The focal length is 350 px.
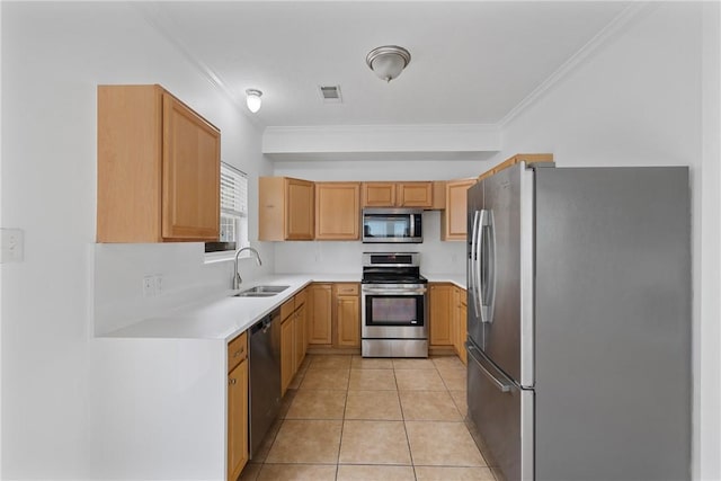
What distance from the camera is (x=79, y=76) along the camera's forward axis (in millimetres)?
1576

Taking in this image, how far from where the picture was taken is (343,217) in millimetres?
4488

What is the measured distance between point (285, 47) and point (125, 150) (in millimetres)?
1297

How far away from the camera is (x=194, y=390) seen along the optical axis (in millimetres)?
1629

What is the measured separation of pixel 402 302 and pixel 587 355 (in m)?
2.48

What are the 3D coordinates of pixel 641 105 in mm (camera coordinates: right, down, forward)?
(1591, -765, 1984)

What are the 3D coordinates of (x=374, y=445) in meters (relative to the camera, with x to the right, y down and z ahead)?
(0.09, 1.37, 2.34)

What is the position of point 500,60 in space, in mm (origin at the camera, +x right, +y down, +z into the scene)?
(1025, -1317, 2561)

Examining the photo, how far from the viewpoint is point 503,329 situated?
75.1 inches

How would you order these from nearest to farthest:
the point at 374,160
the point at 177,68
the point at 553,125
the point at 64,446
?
the point at 64,446
the point at 177,68
the point at 553,125
the point at 374,160

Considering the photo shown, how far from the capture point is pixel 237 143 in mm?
3430

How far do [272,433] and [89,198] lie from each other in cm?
189

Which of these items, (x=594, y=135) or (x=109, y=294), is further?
(x=594, y=135)

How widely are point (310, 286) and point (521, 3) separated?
325 cm

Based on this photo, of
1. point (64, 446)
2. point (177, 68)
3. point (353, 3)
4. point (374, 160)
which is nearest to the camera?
point (64, 446)

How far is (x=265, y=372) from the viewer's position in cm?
226

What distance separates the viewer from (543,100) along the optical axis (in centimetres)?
309

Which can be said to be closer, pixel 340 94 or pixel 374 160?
pixel 340 94

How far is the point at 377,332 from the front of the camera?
4.08 metres

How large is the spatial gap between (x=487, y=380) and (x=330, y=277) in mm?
2579

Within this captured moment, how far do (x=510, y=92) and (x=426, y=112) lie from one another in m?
0.82

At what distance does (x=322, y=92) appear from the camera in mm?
3148

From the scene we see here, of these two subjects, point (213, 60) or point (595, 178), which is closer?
point (595, 178)
